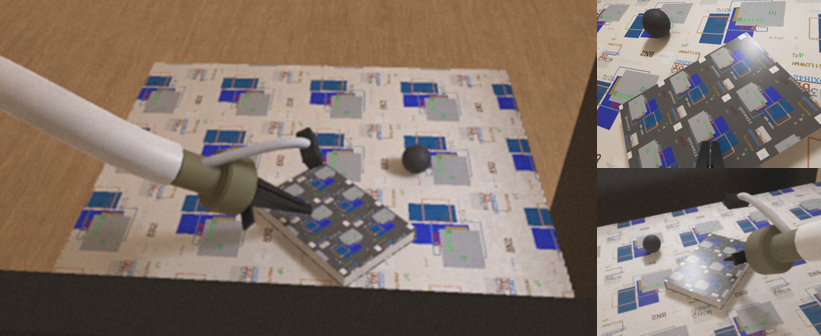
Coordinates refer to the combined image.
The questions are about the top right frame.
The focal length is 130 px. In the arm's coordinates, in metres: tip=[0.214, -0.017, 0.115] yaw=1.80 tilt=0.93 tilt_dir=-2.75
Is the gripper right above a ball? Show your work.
Ball: at (656, 23)
Spot straight below the gripper: (715, 142)
Offset right in the picture ≈ -0.099 m
Offset up in the picture ≈ 0.181 m
Picture right, in the arm's axes = (cos(yaw), sin(yaw)) = (cos(1.80), sin(1.80)) = (-0.227, 0.974)
Picture up, in the arm's axes = (-sin(yaw), cos(yaw)) = (-0.974, -0.227)
Move = offset right * picture right + offset up * picture up = -0.099 * (-0.227, 0.974) + 0.181 * (-0.974, -0.227) = (-0.154, -0.138) m
Goal = tip + move = (0.214, -0.017) + (-0.154, -0.138) = (0.060, -0.155) m
Length of the move = sqrt((-0.154)^2 + (-0.138)^2) = 0.207 m
Lined up (within 0.02 m)? 0.207 >= 0.02, so no
